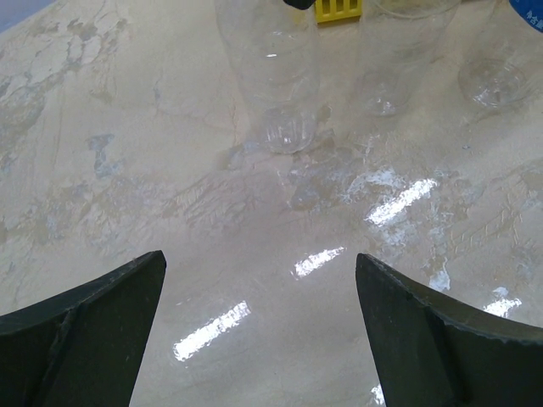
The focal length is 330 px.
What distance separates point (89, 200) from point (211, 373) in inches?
8.43

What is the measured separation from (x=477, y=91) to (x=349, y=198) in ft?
0.55

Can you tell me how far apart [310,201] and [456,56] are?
0.709 feet

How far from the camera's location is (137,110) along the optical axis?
371mm

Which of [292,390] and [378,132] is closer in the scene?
[292,390]

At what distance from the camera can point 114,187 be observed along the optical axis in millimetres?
343

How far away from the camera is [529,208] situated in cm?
28.2

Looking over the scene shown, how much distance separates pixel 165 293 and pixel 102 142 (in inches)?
7.37

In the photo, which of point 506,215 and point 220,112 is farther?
point 220,112

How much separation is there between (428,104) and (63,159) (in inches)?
15.42

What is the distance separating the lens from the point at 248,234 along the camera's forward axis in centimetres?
30.9

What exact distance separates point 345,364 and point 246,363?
82mm

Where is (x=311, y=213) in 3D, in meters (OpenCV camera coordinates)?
(0.032, 0.006, 0.307)

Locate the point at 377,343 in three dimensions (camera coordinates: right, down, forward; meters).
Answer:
(0.036, 0.049, 0.116)

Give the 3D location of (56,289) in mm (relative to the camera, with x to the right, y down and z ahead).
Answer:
(-214, 81, 318)

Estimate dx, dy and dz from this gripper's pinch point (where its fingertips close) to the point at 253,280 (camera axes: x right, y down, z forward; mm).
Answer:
(-13, 42, 147)

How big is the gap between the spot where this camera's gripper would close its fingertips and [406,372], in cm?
7.5

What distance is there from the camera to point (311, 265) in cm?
29.2

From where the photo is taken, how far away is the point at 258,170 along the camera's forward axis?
0.33 metres

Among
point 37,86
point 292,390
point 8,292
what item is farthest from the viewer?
point 37,86

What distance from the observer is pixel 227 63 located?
37.3cm

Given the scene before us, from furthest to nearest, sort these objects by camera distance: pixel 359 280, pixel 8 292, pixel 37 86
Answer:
pixel 37 86
pixel 8 292
pixel 359 280

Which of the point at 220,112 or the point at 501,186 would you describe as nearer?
the point at 501,186

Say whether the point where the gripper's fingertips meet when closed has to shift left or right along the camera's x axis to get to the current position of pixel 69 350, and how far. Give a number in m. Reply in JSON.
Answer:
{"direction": "left", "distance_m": 0.043}

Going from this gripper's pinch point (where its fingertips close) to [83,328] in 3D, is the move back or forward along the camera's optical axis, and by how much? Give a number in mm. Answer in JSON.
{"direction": "back", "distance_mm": 62}

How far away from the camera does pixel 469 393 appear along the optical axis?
63 mm

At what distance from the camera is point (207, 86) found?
0.37 meters
